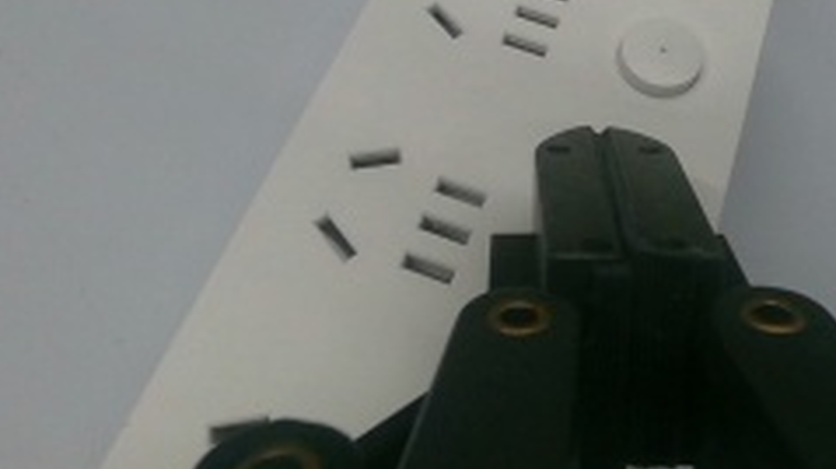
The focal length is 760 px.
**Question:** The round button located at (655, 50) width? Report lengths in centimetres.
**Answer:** 1.3

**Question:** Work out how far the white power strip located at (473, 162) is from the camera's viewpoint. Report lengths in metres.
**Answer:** 0.115

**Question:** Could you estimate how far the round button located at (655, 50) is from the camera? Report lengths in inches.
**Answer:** 4.9

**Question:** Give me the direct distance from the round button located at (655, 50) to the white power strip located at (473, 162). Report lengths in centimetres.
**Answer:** 3.6

